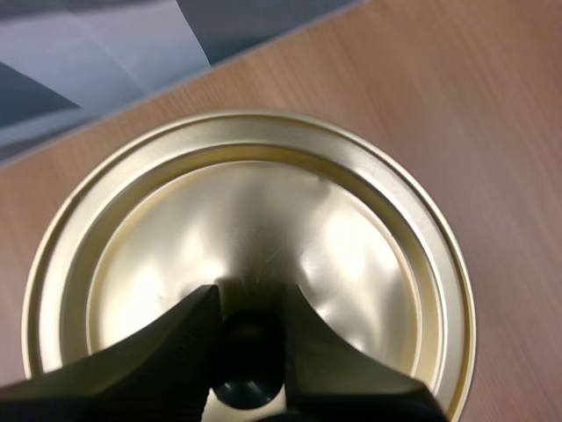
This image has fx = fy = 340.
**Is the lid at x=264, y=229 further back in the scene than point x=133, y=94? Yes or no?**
No.

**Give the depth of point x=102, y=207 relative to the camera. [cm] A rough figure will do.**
14 centimetres.

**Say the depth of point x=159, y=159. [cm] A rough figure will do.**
14 centimetres.

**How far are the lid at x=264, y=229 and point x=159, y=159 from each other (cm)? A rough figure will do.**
5 centimetres.

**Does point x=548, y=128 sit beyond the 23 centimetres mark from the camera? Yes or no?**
Yes.

